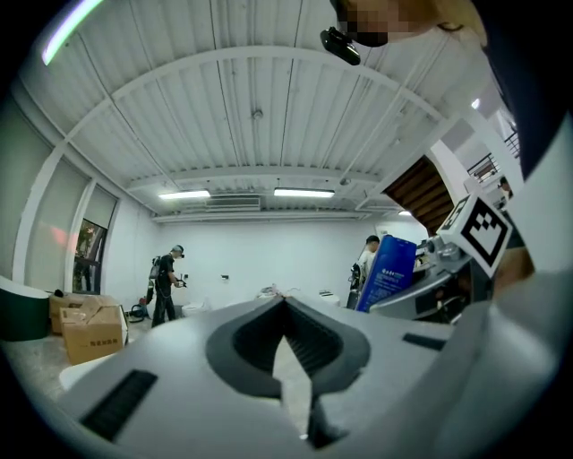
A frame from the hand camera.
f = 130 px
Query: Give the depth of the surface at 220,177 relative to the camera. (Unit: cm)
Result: 206cm
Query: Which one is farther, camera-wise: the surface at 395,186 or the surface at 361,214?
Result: The surface at 361,214
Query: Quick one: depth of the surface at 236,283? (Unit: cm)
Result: 303cm
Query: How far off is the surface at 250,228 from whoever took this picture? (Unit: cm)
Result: 352cm
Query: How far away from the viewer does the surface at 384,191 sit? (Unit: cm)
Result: 271cm
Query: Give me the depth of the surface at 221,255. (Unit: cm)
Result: 321cm
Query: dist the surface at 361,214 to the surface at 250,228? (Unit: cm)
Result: 311cm
